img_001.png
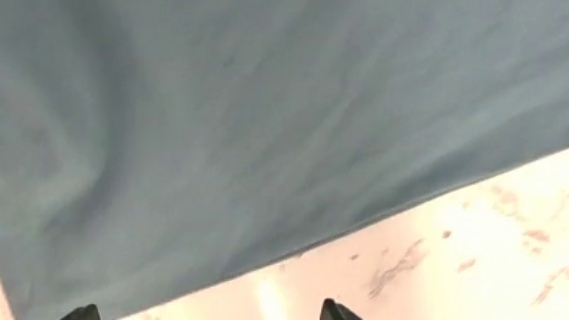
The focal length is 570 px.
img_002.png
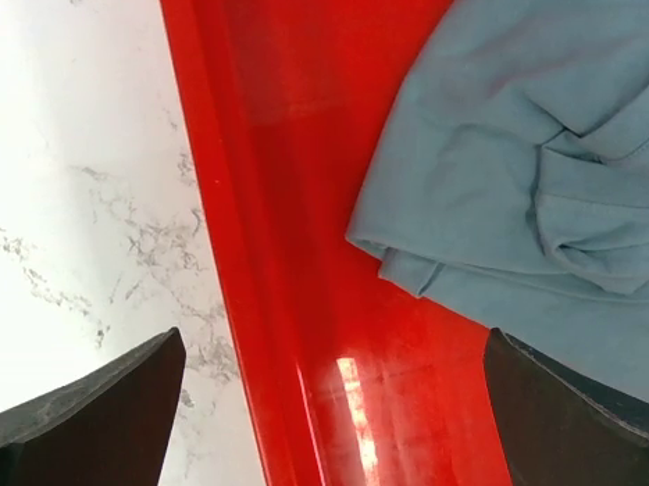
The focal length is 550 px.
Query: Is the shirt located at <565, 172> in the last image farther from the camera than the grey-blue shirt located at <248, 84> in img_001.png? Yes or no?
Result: Yes.
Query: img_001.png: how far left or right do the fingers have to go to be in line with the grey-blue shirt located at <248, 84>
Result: Right 1.6 cm.
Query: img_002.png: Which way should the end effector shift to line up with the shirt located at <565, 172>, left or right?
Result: Right.
